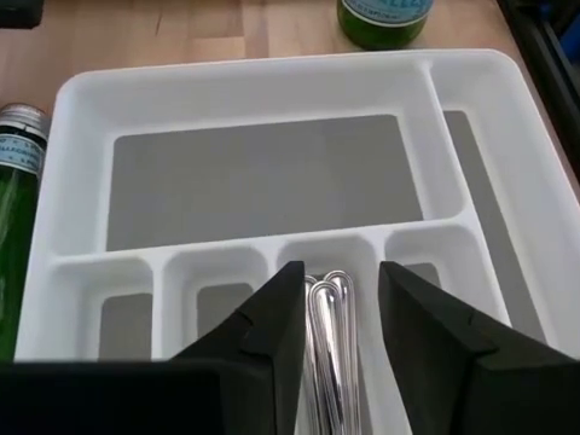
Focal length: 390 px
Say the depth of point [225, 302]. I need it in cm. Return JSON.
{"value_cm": 24.3}
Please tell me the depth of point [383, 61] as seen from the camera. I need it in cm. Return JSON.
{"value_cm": 27.1}
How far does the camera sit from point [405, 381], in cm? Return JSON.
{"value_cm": 8.5}
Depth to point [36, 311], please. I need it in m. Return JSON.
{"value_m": 0.197}
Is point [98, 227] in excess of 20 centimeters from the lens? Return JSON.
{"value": true}
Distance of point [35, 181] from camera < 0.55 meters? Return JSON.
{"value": true}
